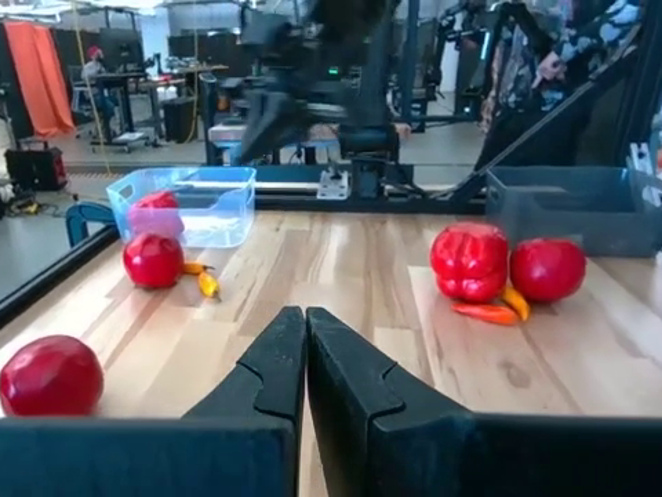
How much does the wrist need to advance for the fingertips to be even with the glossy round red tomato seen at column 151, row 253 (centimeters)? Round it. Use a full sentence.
Looking down the gripper's axis, the fingertips are behind the glossy round red tomato seen at column 151, row 253 by 36 centimeters.
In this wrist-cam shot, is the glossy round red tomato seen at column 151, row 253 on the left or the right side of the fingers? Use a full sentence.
To bring the tool in line with the glossy round red tomato seen at column 151, row 253, nudge it left.
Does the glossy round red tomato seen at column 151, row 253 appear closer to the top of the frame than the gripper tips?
Yes.
